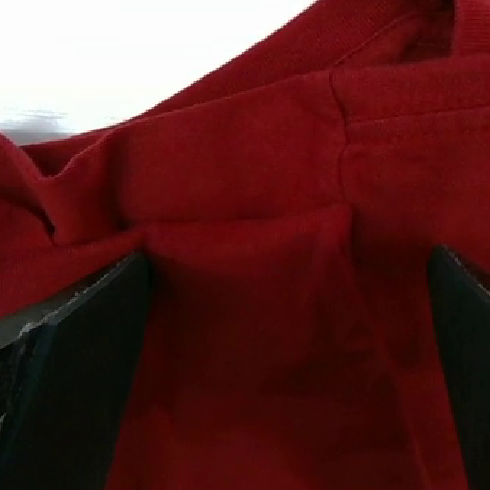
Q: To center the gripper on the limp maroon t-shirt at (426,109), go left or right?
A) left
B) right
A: B)
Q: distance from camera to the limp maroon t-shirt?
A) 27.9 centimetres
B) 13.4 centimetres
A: B)
